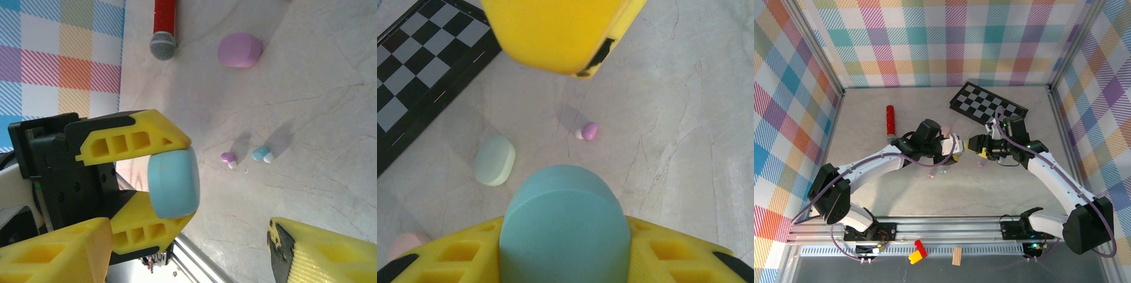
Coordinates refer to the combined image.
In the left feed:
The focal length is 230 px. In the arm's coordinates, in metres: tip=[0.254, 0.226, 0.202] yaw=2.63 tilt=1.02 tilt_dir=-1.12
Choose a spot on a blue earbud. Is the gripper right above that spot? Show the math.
Blue earbud: pixel (261, 154)
Spot straight below the gripper: (360, 186)
Error right in the image: about -0.095 m
Error up in the image: about 0.029 m
Image right, in the arm's axes = (cos(yaw), sin(yaw)) = (cos(2.63), sin(2.63)) = (-0.872, 0.490)
Image up, in the arm's axes = (-sin(yaw), cos(yaw)) = (-0.490, -0.872)
Move = error right * image right + error up * image up = -0.095 * (-0.872, 0.490) + 0.029 * (-0.490, -0.872) = (0.069, -0.072) m
Target = tip + move = (0.254, 0.226) + (0.069, -0.072) = (0.323, 0.154) m
Distance to move = sqrt(0.069^2 + (-0.072)^2) = 0.100 m
Lined up (within 0.02 m)? 0.100 >= 0.02, so no
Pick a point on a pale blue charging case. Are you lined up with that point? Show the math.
Pale blue charging case: pixel (173, 182)
Spot straight below the gripper: (360, 186)
Error right in the image: about -0.035 m
Error up in the image: about 0.015 m
Image right, in the arm's axes = (cos(yaw), sin(yaw)) = (cos(2.63), sin(2.63)) = (-0.872, 0.490)
Image up, in the arm's axes = (-sin(yaw), cos(yaw)) = (-0.490, -0.872)
Move = error right * image right + error up * image up = -0.035 * (-0.872, 0.490) + 0.015 * (-0.490, -0.872) = (0.023, -0.030) m
Target = tip + move = (0.254, 0.226) + (0.023, -0.030) = (0.277, 0.196) m
Distance to move = sqrt(0.023^2 + (-0.030)^2) = 0.038 m
Lined up (within 0.02 m)? 0.038 >= 0.02, so no
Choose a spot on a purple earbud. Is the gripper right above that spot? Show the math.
Purple earbud: pixel (227, 158)
Spot straight below the gripper: (360, 186)
Error right in the image: about -0.152 m
Error up in the image: about 0.024 m
Image right, in the arm's axes = (cos(yaw), sin(yaw)) = (cos(2.63), sin(2.63)) = (-0.872, 0.490)
Image up, in the arm's axes = (-sin(yaw), cos(yaw)) = (-0.490, -0.872)
Move = error right * image right + error up * image up = -0.152 * (-0.872, 0.490) + 0.024 * (-0.490, -0.872) = (0.121, -0.095) m
Target = tip + move = (0.254, 0.226) + (0.121, -0.095) = (0.375, 0.131) m
Distance to move = sqrt(0.121^2 + (-0.095)^2) = 0.154 m
Lined up (within 0.02 m)? 0.154 >= 0.02, so no
